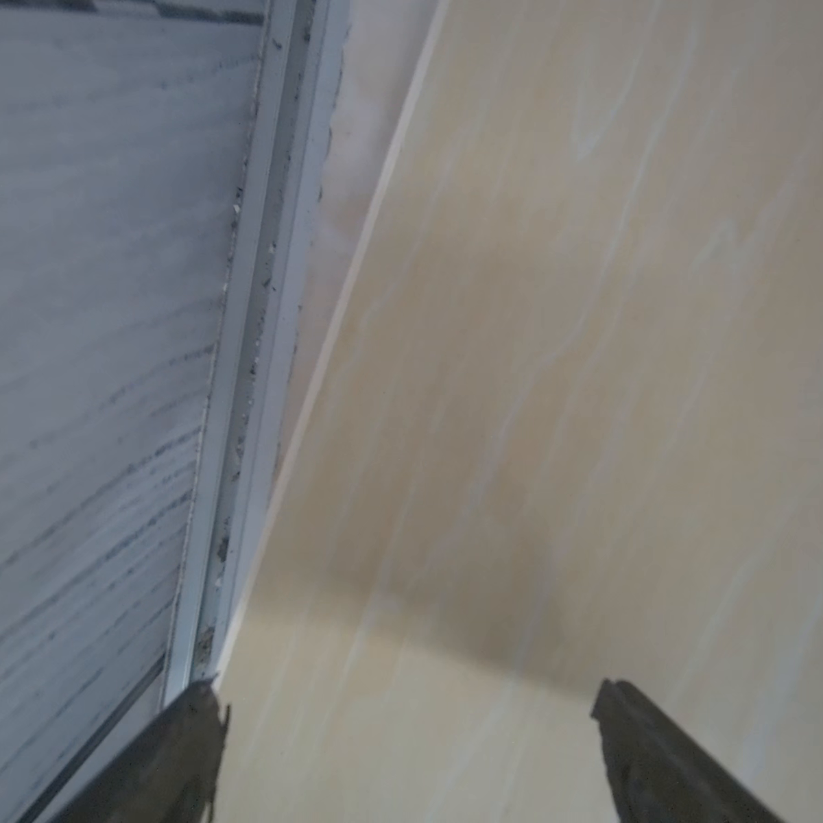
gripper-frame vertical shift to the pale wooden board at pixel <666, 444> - Up: 3.9 cm
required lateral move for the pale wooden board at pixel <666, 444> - Right
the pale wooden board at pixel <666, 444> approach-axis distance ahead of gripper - 3.1 cm
